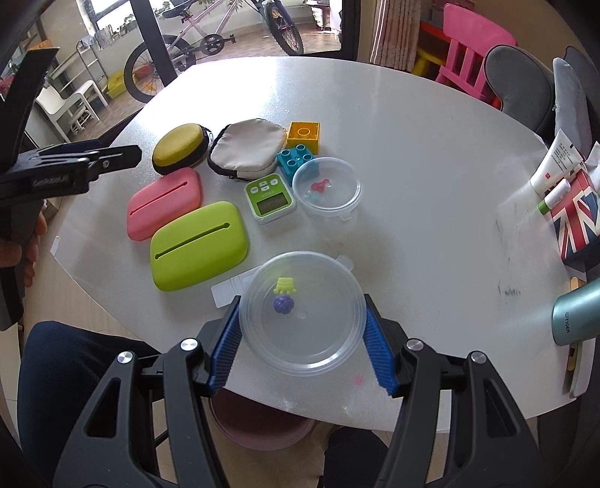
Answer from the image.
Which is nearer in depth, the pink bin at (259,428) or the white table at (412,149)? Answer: The white table.
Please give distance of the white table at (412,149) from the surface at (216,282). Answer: Roughly 254 millimetres in a straight line.
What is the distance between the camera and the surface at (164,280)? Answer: The surface at (164,280) sits about 174 millimetres away.
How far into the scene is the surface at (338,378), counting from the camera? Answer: Roughly 148 millimetres from the viewpoint.
